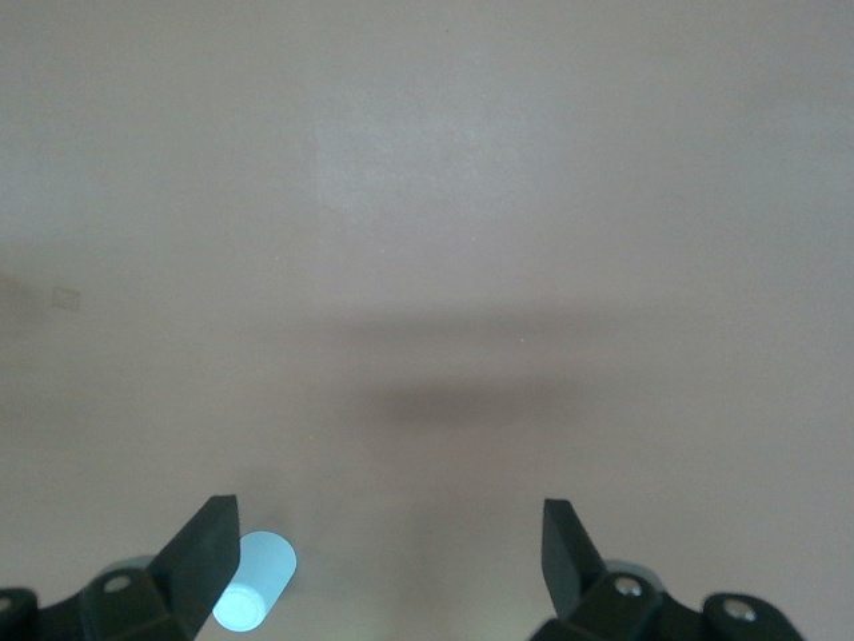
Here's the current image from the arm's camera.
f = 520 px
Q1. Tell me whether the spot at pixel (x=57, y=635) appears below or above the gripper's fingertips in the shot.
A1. Below.

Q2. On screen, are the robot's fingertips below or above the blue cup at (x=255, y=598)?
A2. Above.

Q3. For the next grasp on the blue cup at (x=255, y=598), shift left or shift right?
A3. Left.

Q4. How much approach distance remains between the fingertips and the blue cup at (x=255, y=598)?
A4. 31.1 cm.

